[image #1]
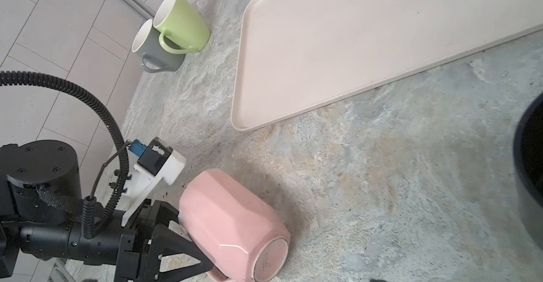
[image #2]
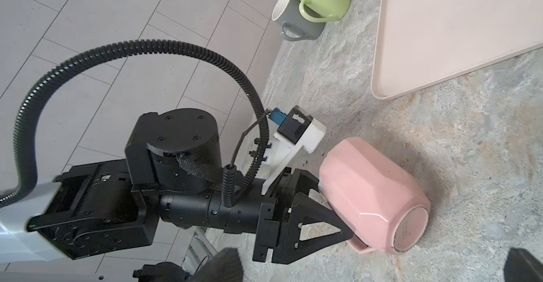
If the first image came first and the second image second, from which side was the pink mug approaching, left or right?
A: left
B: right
A: left

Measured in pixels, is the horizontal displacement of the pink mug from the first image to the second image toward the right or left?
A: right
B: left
A: right

